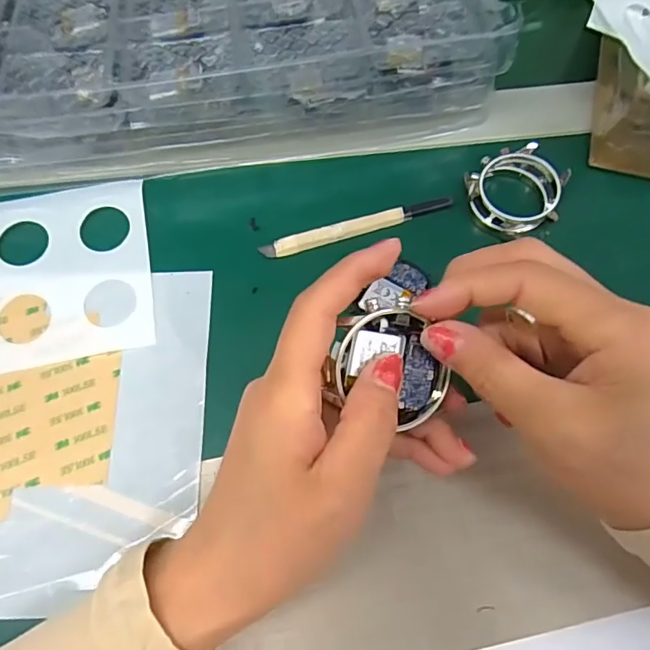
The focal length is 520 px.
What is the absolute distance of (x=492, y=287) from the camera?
0.176 metres

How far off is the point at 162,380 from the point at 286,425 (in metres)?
0.124

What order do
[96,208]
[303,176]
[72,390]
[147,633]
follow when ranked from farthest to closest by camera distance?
[303,176]
[96,208]
[72,390]
[147,633]

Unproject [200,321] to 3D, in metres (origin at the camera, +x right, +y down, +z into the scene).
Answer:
(-0.067, -0.002, 0.281)

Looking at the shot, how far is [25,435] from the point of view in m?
0.261

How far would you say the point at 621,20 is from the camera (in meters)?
0.266

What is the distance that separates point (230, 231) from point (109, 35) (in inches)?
5.74

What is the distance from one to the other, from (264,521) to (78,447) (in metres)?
0.136

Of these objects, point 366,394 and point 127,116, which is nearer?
point 366,394

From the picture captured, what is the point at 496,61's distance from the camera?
0.298 m

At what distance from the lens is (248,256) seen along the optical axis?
297 millimetres

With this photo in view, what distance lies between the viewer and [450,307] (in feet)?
0.599

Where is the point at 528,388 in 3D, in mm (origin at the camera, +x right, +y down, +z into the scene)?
(66, 20, 169)

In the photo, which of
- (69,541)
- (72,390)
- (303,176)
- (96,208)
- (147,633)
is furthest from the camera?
(303,176)

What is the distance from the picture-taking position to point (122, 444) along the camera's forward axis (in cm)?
25.8

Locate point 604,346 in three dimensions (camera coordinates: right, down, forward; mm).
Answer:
(86, 6, 160)

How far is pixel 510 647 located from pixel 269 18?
360mm

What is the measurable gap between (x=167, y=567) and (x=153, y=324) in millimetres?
137

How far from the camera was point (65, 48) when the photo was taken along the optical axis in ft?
1.039

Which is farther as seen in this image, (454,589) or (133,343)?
(133,343)

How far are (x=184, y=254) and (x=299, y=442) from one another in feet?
0.545

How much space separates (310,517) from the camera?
0.545ft

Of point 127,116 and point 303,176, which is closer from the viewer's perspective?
point 127,116
